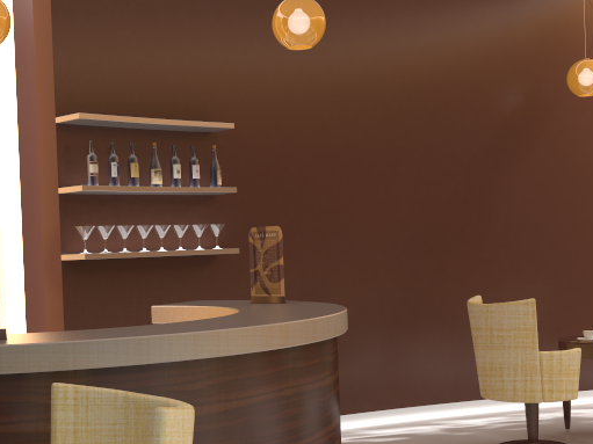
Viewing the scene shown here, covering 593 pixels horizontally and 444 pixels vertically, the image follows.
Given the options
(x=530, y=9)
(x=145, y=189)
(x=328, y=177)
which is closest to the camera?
(x=145, y=189)

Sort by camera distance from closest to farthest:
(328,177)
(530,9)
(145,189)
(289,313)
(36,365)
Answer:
(36,365) < (289,313) < (145,189) < (328,177) < (530,9)

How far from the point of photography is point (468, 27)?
27.8ft

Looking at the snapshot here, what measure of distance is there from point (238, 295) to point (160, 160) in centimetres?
114

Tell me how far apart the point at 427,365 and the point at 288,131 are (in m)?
2.19

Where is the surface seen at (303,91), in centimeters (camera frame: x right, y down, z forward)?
(5, -99, 780)

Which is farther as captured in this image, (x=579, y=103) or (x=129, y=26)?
(x=579, y=103)

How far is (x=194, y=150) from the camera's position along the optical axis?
706 cm

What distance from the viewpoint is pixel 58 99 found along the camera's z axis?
6.49m

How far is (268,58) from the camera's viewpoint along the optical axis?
7.65 meters

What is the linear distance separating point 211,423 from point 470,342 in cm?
492

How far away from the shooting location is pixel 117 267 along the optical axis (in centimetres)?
675

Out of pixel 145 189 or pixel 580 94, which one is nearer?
pixel 145 189

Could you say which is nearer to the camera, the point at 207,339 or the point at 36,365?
the point at 36,365

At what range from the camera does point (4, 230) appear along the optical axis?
276 inches

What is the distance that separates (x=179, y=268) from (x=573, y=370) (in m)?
2.70

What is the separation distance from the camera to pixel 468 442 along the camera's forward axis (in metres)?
7.14

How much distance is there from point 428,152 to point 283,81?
138cm

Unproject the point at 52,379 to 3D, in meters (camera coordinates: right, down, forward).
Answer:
(-0.84, 0.55, 3.52)

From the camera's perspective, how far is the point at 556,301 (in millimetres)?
8661

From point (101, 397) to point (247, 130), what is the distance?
4.71 metres

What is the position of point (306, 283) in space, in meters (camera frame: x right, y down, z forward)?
(0.08, 0.46, 7.74)

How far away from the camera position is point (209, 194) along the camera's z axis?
7199 millimetres
